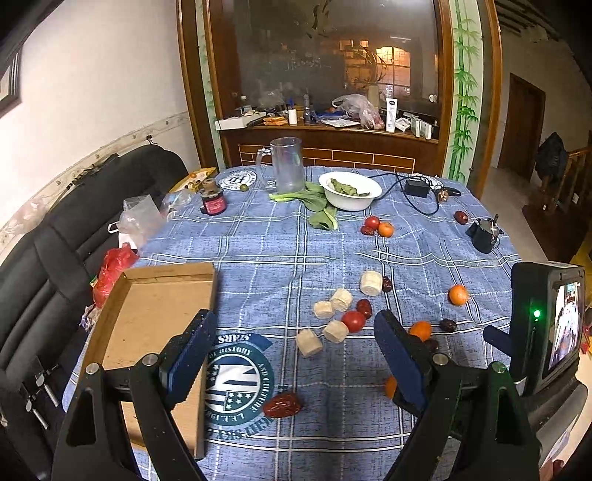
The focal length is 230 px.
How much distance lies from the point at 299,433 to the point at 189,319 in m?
0.231

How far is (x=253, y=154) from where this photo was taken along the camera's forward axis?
4.012 feet

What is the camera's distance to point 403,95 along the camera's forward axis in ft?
2.772

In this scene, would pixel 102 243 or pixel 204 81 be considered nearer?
pixel 102 243

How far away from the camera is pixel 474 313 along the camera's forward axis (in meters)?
0.280

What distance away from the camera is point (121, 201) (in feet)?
3.022

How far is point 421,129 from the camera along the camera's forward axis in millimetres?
797

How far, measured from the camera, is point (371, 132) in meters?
0.884

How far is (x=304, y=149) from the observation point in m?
1.051

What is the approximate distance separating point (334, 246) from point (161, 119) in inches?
62.66

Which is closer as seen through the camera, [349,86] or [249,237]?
[249,237]

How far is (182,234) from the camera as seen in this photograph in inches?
19.32

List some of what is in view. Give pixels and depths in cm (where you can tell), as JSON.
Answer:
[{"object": "dark fruit", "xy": [432, 345]}, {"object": "cardboard tray", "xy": [148, 318], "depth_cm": 31.0}]

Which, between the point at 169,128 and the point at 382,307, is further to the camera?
the point at 169,128

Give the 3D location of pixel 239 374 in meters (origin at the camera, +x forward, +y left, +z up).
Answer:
(0.253, 0.071, -0.161)

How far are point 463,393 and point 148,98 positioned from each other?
1820 millimetres

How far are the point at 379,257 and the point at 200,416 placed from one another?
1.213 ft

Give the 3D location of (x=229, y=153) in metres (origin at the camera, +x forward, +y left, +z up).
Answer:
(1.312, 0.419, 0.609)
